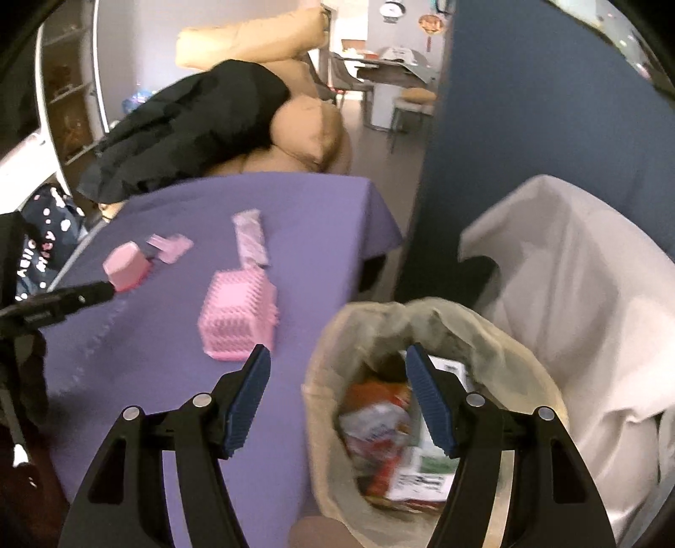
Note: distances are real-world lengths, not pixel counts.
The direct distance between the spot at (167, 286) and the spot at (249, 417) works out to 25.1 cm.
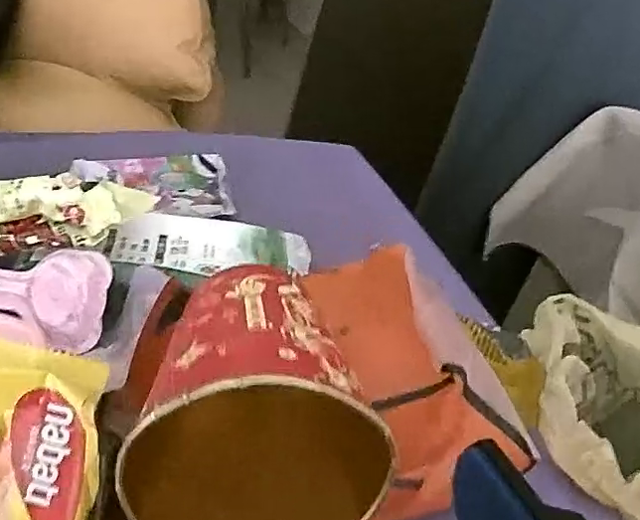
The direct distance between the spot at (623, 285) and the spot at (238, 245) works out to 35.9 cm.
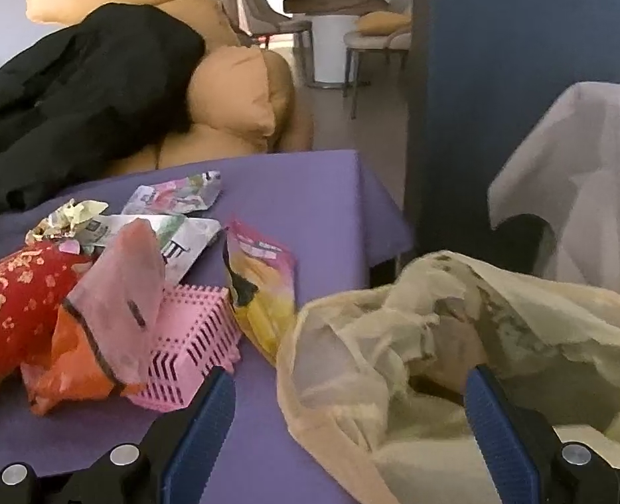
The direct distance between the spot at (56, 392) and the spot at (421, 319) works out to 21.6 cm.
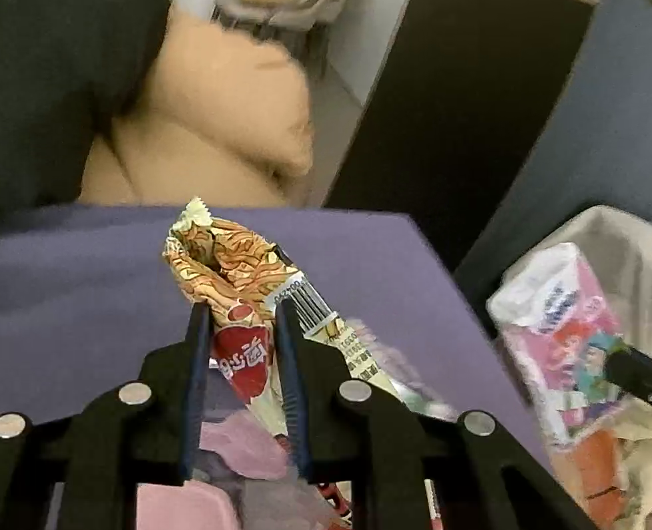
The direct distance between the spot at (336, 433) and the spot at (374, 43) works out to 272.8 cm.
